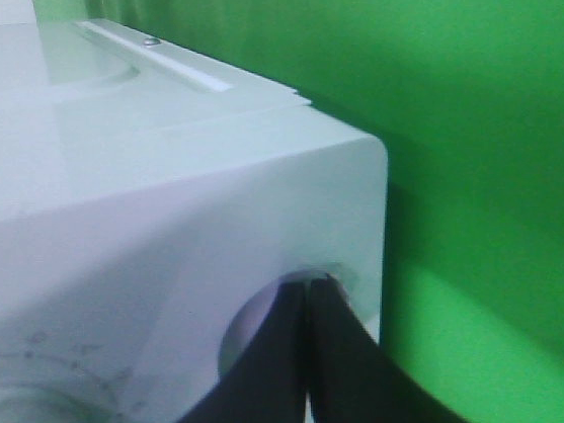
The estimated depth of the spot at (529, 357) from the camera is 11.1cm.
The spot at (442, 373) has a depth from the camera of 13.5cm.
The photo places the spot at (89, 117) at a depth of 12.4cm.
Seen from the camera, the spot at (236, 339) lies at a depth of 10.9cm.
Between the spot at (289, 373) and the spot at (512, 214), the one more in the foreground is the spot at (289, 373).
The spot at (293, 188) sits 10.4cm from the camera.
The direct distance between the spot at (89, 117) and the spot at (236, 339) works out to 6.4cm.
